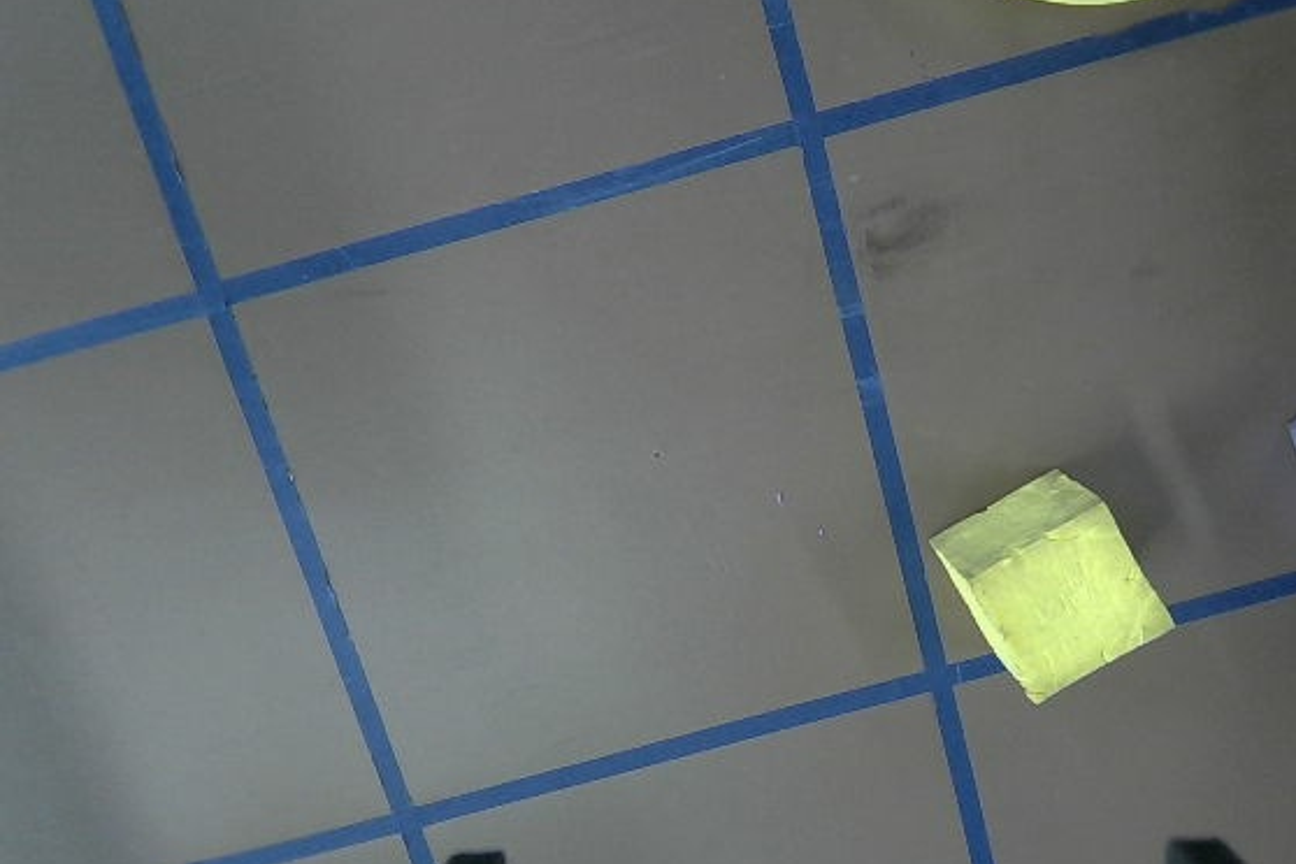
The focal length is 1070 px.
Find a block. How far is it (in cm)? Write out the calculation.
Location: (1046, 572)
Edge pixels: (1003, 499), (1100, 665)
Span in the image = √((1100 − 1003)² + (665 − 499)²) = 192 px
Actual span ≈ 7.7 cm
Depth = focal length × actual span ÷ span in the image = 1070 × 7.7 ÷ 192 = 42.9 cm
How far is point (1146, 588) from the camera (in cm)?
40.3
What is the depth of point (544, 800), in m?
0.481
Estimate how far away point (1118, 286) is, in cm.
43.7
